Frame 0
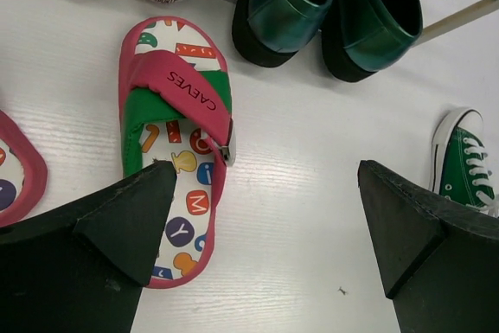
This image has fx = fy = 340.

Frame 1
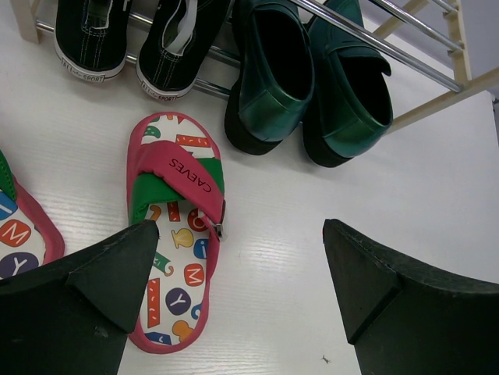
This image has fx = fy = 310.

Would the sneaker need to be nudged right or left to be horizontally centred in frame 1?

right

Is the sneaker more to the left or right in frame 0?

right

